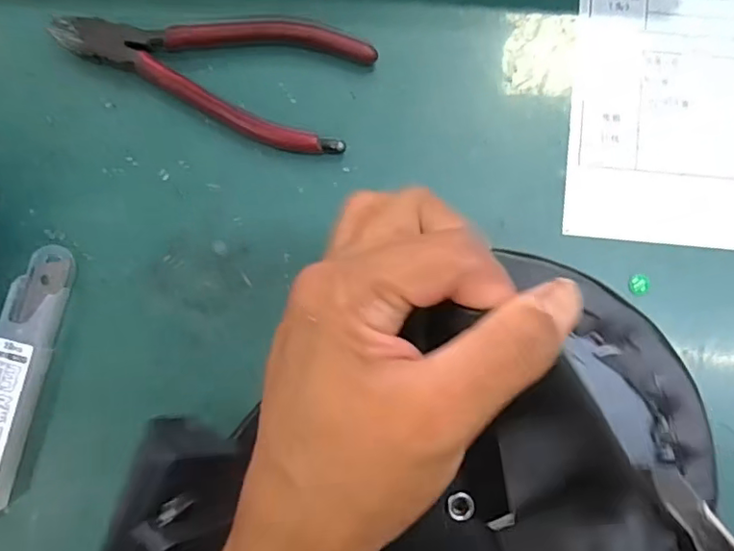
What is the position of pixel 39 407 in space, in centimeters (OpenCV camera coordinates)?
(-16.0, 6.5, 28.0)

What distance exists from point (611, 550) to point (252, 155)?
236 mm

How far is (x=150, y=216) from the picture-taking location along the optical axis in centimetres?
29.0

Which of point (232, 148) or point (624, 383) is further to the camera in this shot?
point (232, 148)

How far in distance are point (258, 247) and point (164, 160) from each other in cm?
6.5

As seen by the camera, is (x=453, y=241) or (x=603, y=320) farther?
(x=603, y=320)

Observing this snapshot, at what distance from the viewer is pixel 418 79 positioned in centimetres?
29.1

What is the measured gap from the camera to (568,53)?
0.287 m

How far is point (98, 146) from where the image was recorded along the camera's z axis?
0.966 feet

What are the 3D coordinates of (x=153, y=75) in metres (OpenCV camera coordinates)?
(-0.106, -0.099, 0.291)

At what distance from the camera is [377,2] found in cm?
28.9

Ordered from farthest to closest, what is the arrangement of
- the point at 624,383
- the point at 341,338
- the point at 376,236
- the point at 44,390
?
the point at 44,390
the point at 624,383
the point at 376,236
the point at 341,338

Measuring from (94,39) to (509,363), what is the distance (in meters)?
0.268

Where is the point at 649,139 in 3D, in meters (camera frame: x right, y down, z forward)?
(0.142, -0.067, 0.279)

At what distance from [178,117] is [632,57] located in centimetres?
23.1

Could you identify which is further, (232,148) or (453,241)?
(232,148)

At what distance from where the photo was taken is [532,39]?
29.1 cm

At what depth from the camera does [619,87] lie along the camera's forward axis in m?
0.283

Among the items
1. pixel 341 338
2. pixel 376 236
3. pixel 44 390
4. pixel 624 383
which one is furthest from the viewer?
pixel 44 390

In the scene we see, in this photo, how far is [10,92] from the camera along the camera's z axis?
0.296 meters

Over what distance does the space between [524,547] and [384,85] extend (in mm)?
222

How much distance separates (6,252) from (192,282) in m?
0.095

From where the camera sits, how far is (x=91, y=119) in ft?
0.969
